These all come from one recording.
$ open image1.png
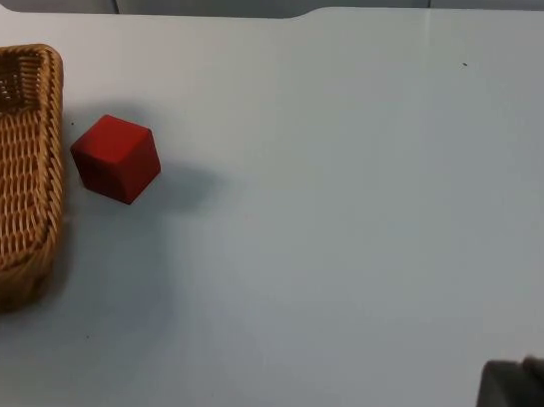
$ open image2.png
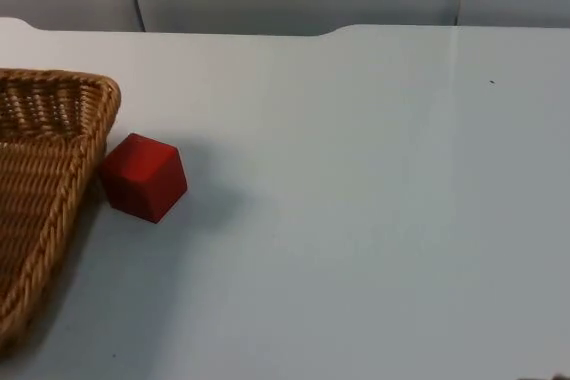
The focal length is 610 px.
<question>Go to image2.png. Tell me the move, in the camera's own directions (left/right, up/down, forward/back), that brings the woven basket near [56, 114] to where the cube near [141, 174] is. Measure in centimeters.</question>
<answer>10.3 cm to the right, 6.7 cm down, 7.9 cm back</answer>
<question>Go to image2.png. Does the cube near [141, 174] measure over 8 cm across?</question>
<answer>nope</answer>
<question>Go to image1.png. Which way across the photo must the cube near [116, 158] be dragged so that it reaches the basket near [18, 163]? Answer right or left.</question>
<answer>left</answer>
